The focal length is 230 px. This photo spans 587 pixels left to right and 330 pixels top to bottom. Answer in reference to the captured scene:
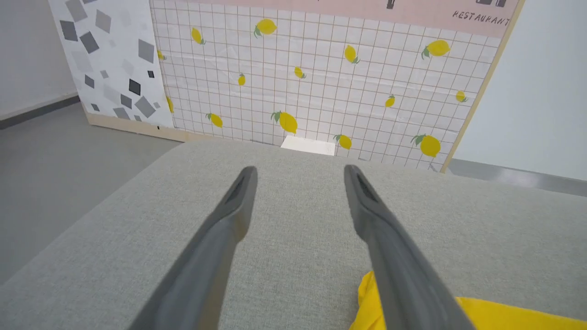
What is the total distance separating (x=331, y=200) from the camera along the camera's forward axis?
1.083 ft

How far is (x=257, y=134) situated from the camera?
1029 millimetres

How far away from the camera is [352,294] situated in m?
0.218

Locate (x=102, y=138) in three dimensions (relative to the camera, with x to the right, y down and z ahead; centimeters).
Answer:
(-99.5, -10.1, 113.7)

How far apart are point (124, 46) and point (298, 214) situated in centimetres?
109.6

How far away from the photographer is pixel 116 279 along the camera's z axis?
220 millimetres

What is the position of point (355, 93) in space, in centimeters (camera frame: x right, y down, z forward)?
(23.8, -24.5, 84.8)

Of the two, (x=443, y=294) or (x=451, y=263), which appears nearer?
(x=443, y=294)

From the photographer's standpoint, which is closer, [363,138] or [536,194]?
[536,194]

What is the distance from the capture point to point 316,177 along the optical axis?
38.2cm

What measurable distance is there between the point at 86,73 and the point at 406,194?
1427 mm

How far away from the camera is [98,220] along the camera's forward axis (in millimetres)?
287

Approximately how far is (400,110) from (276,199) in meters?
0.718

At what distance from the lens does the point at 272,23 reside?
777mm

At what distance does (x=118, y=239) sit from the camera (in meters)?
0.261

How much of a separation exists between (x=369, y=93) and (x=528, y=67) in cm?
65.8

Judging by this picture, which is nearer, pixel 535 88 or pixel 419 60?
pixel 419 60
